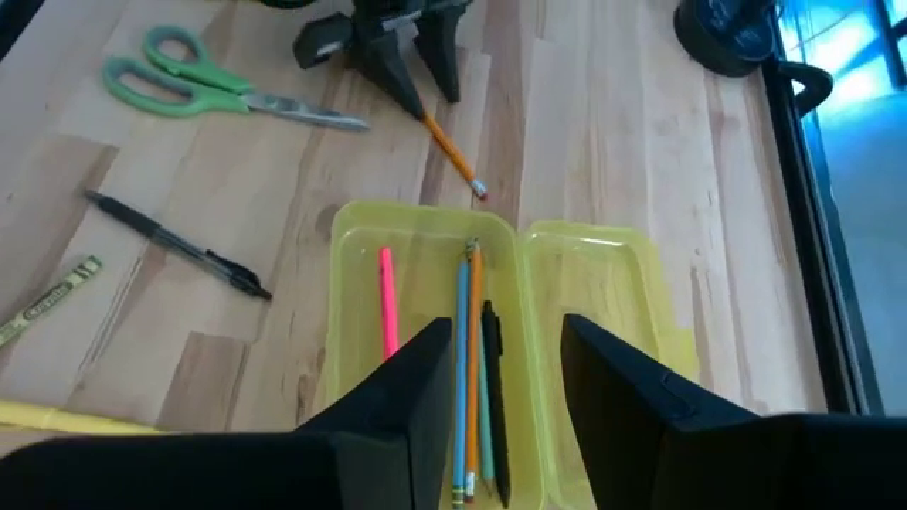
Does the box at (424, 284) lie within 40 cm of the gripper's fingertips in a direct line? yes
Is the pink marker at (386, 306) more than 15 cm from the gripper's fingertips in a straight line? yes
